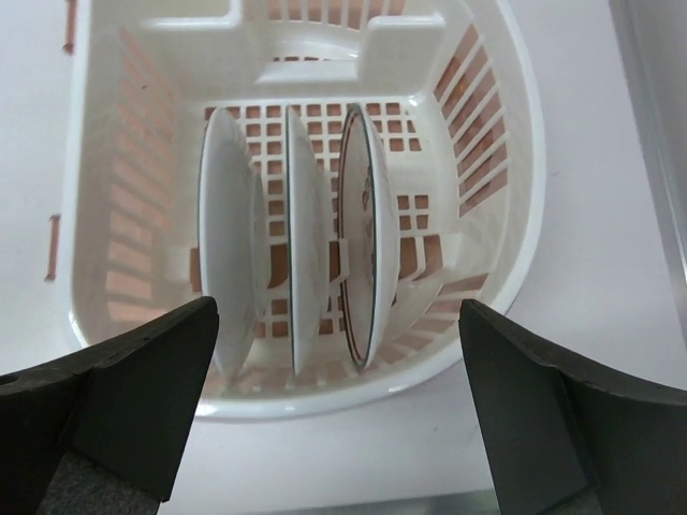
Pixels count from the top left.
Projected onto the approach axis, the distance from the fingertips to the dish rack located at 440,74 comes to 328 millimeters.
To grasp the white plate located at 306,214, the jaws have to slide left.
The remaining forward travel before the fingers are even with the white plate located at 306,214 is 88 millimeters.
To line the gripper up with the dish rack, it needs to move 91 millimeters to the right.
